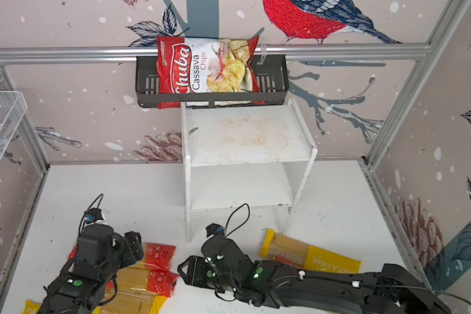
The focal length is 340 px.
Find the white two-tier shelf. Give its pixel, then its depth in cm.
(235, 159), 77.8 cm
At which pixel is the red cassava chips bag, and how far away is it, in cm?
(183, 64), 88.1 cm
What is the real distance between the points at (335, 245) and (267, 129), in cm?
42.5
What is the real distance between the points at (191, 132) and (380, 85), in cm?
64.2
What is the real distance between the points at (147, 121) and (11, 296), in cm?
64.7
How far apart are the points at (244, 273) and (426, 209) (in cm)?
66.9
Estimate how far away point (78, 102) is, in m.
1.095
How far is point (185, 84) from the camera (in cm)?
89.4
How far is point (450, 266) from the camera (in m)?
0.900
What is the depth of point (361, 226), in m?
1.057
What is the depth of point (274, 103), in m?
0.934
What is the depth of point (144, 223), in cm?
107.2
